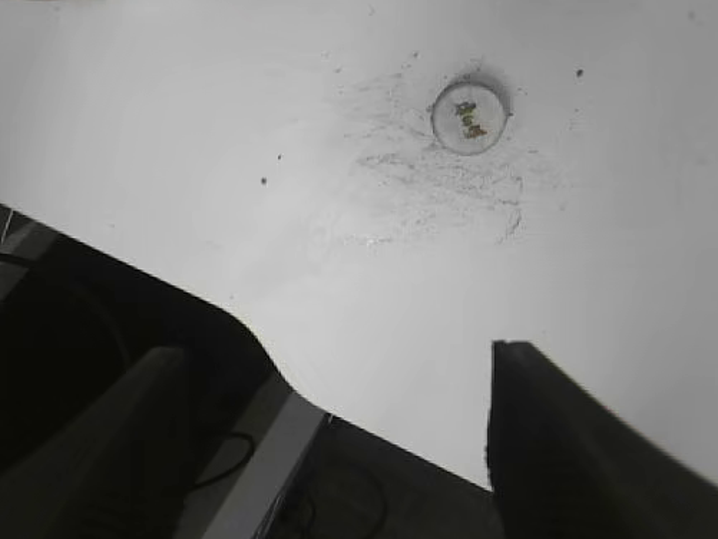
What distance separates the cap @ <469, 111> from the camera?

It's about 11.1 inches away.

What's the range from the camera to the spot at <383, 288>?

12.6 inches from the camera.

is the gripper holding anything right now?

nothing, it's empty

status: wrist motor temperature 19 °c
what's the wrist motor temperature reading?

19 °c

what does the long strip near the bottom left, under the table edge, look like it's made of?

it looks like light grey metal.

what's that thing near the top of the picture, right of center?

it's a small round whitish disc, like a cap, with yellowish-brown marks in the middle.

